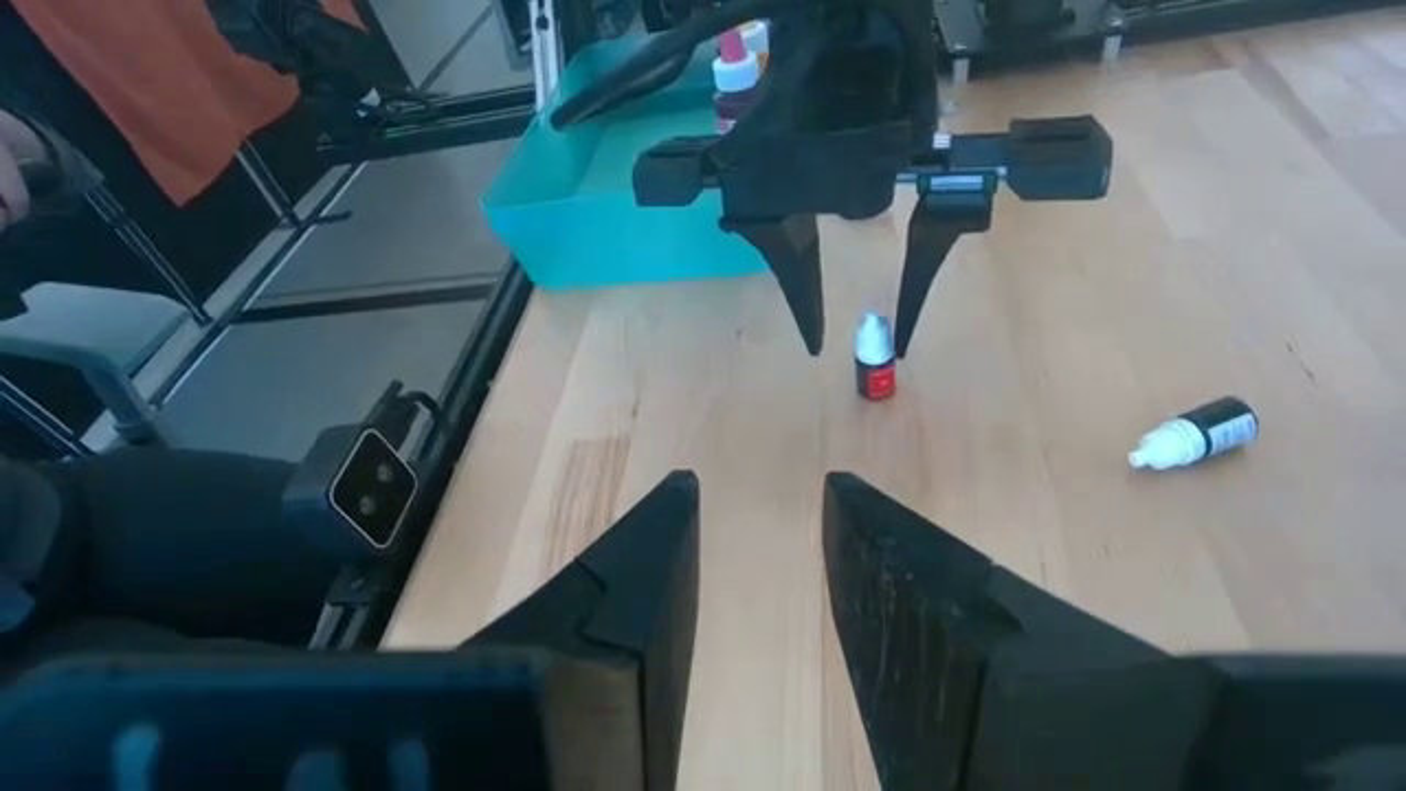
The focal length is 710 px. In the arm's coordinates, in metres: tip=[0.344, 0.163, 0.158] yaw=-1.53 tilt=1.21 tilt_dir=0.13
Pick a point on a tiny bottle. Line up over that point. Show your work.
Tiny bottle: pixel (1218, 427)
Going straight down, the gripper lands: below the picture
Error right in the picture ~ 0.162 m
Error up in the picture ~ 0.126 m
Picture right, in the arm's axes = (cos(yaw), sin(yaw)) = (cos(-1.53), sin(-1.53)) = (0.041, -0.999)
Picture up, in the arm's axes = (-sin(yaw), cos(yaw)) = (0.999, 0.041)
Move = error right * picture right + error up * picture up = 0.162 * (0.041, -0.999) + 0.126 * (0.999, 0.041) = (0.133, -0.157) m
Goal = tip + move = (0.344, 0.163) + (0.133, -0.157) = (0.477, 0.006) m
Length of the move = sqrt(0.133**2 + (-0.157)**2) = 0.206 m
Lined up already (within 0.02 m)? 0.206 >= 0.02, so no
